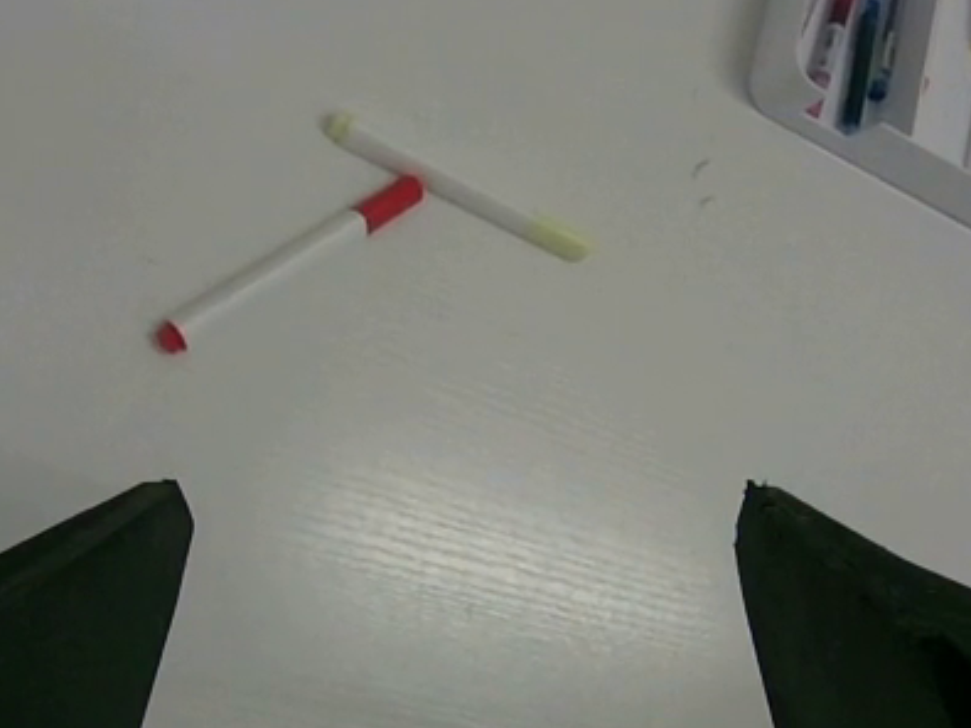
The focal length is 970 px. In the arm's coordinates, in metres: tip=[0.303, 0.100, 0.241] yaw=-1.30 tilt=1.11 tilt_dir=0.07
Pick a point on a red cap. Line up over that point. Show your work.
Red cap: at (394, 200)
Spot straight below the gripper: (243, 552)
Gap right in the image ≈ 0.052 m
Gap up in the image ≈ 0.143 m
Image right, in the arm's axes = (cos(yaw), sin(yaw)) = (cos(-1.30), sin(-1.30)) = (0.267, -0.964)
Image up, in the arm's axes = (-sin(yaw), cos(yaw)) = (0.964, 0.267)
Move = gap right × image right + gap up × image up = 0.052 × (0.267, -0.964) + 0.143 × (0.964, 0.267) = (0.152, -0.012) m
New position = tip + move = (0.303, 0.100) + (0.152, -0.012) = (0.455, 0.088) m
Distance to move = √(0.152² + (-0.012)²) = 0.152 m
Lined up before moving (within 0.02 m)? 0.152 ≥ 0.02, so no
